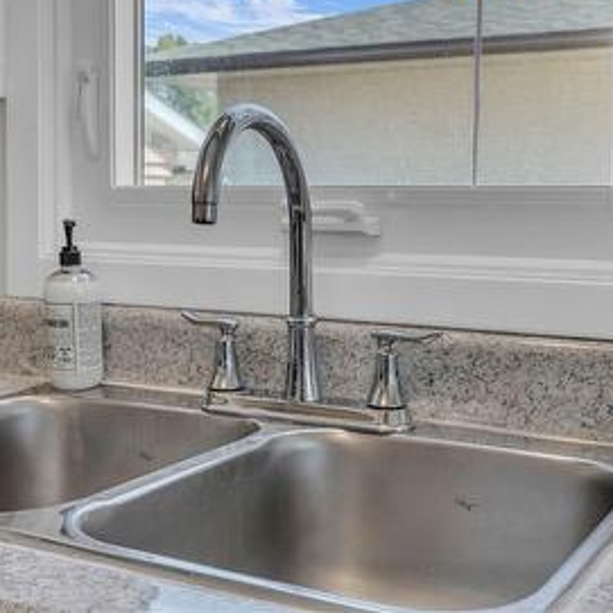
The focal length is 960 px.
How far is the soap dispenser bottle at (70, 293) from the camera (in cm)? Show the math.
Endpoints: (66, 218), (78, 391)
True size ~ 23.1 cm
Size in the image = sqrt((78 - 66)**2 + (391 - 218)**2) = 173 px
Depth = focal length * true size / size in the image = 960 * 23.1 / 173 = 128.2 cm
